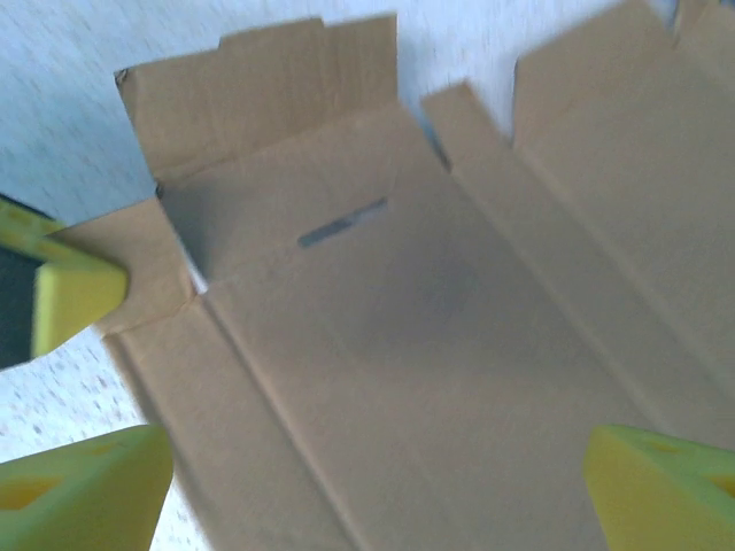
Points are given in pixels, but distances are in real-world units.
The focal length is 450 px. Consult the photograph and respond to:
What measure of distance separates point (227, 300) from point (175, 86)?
3.87 inches

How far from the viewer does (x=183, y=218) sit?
22.2 centimetres

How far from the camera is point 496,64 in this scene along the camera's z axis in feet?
1.078

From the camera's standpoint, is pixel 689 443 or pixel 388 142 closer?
pixel 689 443

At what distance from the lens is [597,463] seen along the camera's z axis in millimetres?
89

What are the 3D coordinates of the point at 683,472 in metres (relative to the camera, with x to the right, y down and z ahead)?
(0.048, 0.030, 0.068)

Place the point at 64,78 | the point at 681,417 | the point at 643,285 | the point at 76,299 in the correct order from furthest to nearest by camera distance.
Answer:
the point at 64,78 → the point at 643,285 → the point at 681,417 → the point at 76,299

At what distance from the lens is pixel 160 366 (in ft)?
0.637

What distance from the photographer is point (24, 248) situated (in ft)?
0.481

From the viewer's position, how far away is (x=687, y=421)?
0.246 m

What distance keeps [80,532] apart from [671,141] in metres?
0.374

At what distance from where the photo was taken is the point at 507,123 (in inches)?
12.29

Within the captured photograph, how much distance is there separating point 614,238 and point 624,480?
241mm

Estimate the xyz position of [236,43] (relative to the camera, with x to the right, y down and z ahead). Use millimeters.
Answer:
(-61, -109, 204)

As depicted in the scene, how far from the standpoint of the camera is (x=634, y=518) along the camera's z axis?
7.7 cm

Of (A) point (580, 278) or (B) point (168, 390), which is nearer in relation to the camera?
(B) point (168, 390)

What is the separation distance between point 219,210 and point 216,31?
0.194 m

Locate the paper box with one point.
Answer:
(436, 310)
